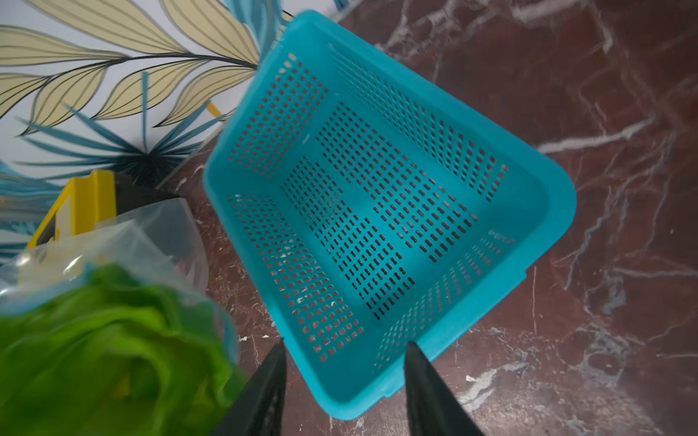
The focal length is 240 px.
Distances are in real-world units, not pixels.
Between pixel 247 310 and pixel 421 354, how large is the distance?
42.3 cm

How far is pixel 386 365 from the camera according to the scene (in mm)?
212

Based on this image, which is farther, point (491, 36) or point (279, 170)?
point (279, 170)

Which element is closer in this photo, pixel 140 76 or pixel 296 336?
pixel 296 336

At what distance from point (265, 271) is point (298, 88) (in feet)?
0.797

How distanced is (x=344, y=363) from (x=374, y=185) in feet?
0.668

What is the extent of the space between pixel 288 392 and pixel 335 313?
0.565 feet

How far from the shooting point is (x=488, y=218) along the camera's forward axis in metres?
0.264

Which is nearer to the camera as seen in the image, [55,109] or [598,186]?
[598,186]

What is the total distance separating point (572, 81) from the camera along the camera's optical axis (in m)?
0.247

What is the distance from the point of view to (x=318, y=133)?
39.6 centimetres

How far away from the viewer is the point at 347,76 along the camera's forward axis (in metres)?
0.329

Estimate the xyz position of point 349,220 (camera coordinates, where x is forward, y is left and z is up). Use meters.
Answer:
(0.351, -0.010, -0.008)

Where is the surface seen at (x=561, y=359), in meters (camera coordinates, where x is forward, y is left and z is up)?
(0.227, -0.203, -0.125)

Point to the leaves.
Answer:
(106, 339)

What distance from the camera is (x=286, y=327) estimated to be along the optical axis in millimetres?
257

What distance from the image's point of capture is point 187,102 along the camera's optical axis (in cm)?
50.1

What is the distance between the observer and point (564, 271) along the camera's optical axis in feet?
0.765
